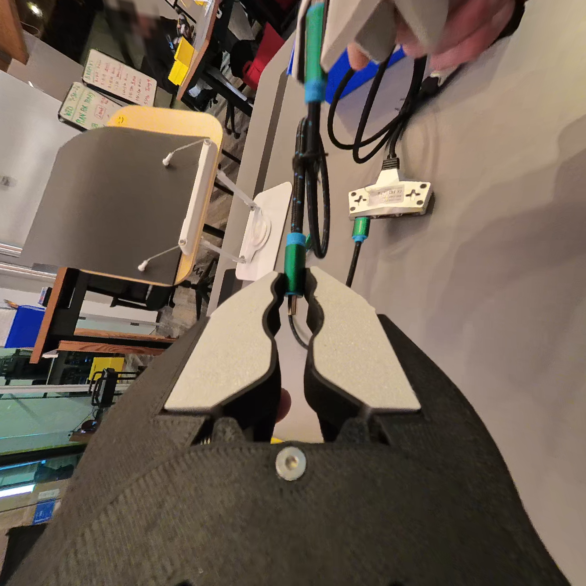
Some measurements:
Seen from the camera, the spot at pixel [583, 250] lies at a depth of 7.6 in.
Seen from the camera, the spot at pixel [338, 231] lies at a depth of 15.6 in.
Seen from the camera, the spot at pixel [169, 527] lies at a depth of 1.6 in.
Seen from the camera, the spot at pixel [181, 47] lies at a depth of 78.9 in.
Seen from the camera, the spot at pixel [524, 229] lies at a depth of 8.8 in.
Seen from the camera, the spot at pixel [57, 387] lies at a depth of 120.6 in.
